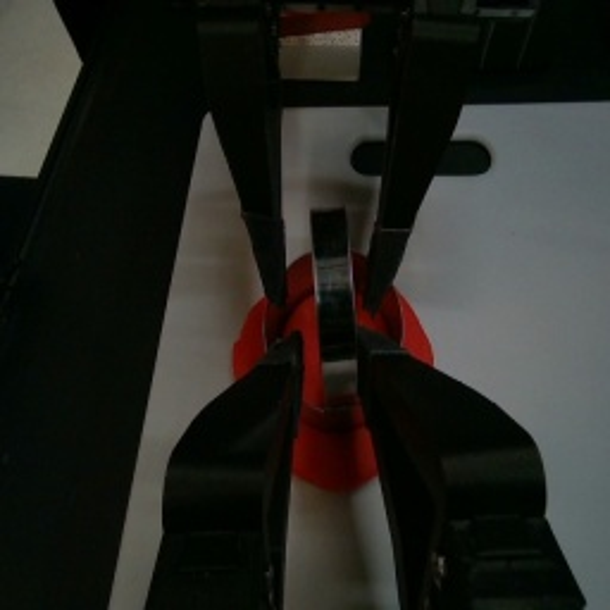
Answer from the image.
**Question:** What is the true 3D distance from the spot at [258, 546] to the spot at [265, 396] (meters)? Digits only.
**Answer:** 0.031

**Question:** How far do you reckon the spot at [222, 534] is from the spot at [465, 432] (meters)? Digits only.
**Answer:** 0.051

**Question:** What distance is there between the spot at [492, 575] and the spot at [442, 449] (meters)? Digits only.
**Answer:** 0.017

**Question:** Estimate depth: the spot at [265, 396]. In meters, please. Digits only.
**Answer:** 0.096

**Question:** How far from the camera would you say the spot at [191, 525] is (meters)? Digits only.
**Answer:** 0.070

**Question:** Report the depth value at the spot at [465, 432]. In meters, please. Digits only.
**Answer:** 0.077

**Question:** how far away is the spot at [222, 534] from the camera in this shot
In meters, please. Digits only.
**Answer:** 0.070

